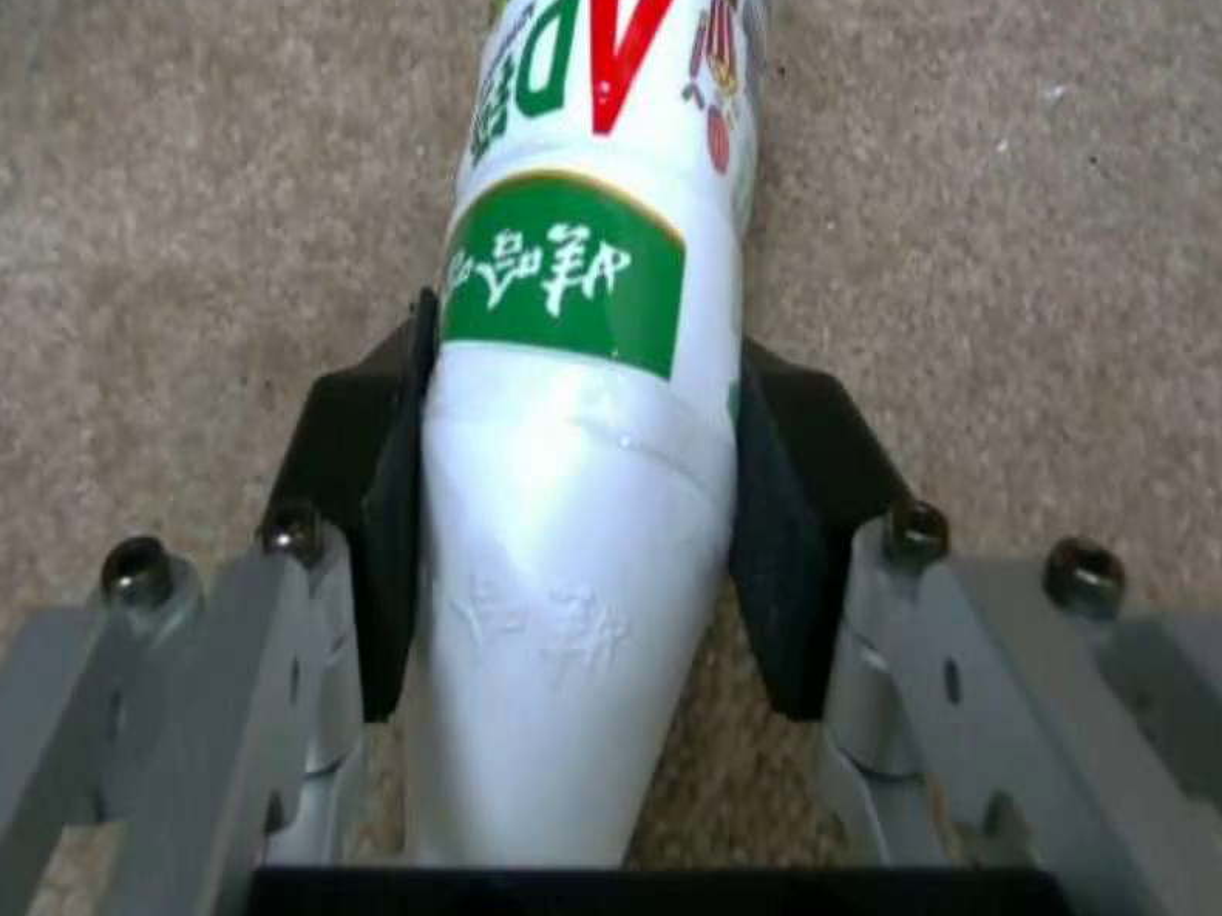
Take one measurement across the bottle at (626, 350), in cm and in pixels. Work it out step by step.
Real size ≈ 4.5 cm
Opposite edges: (440, 335), (738, 360)
Apparent size = √((738 − 440)² + (360 − 335)²) = 299 px
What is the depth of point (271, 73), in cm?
19.6
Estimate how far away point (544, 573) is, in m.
0.098
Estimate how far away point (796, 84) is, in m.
0.188
